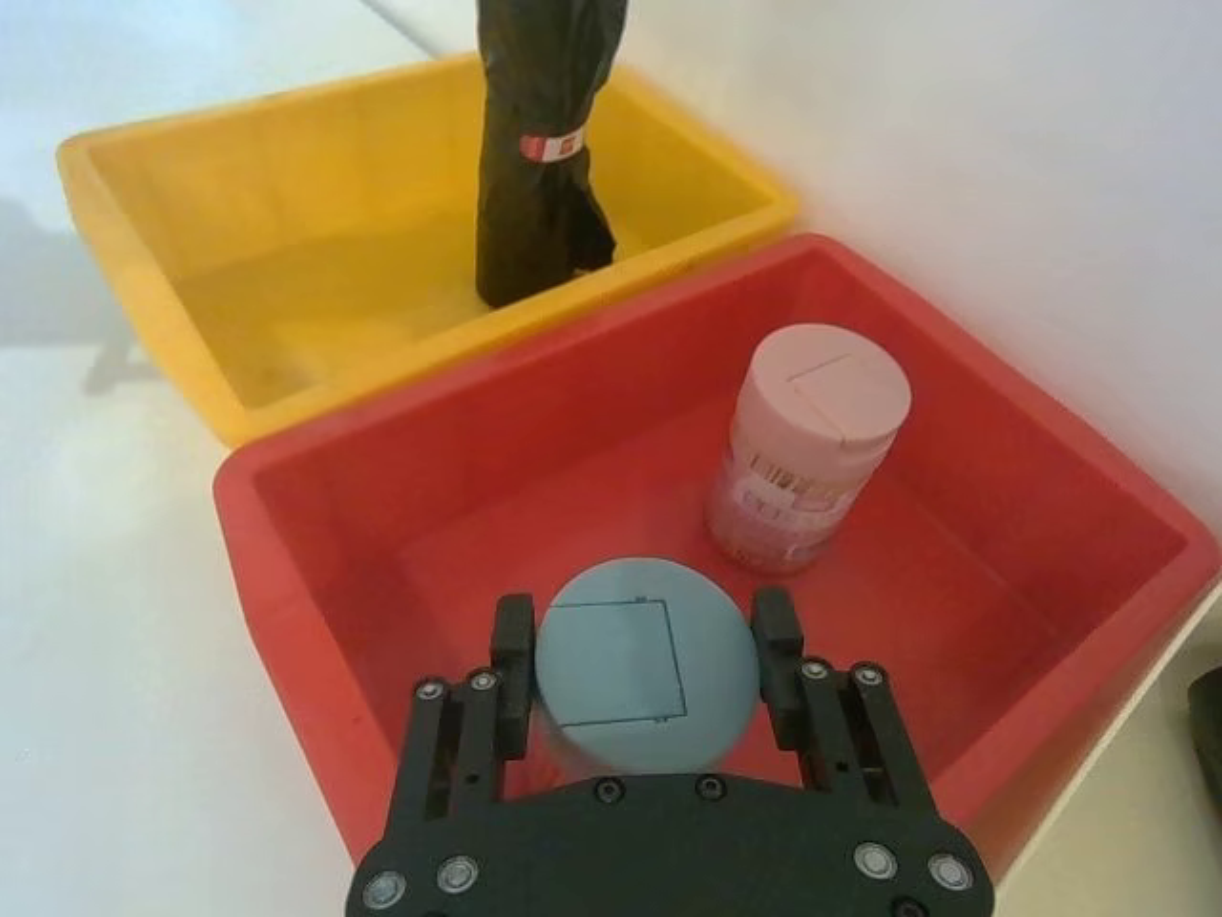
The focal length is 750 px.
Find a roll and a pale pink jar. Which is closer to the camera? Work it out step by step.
Roll: at (541, 134), depth: about 27.2 cm
Pale pink jar: at (806, 449), depth: about 21.9 cm
Depths: 21.9 < 27.2
Closer to the camera: pale pink jar
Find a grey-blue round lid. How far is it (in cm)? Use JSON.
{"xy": [642, 661], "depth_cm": 16.2}
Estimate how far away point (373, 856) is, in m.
0.106
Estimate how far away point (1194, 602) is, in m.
0.204
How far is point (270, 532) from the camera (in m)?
0.189
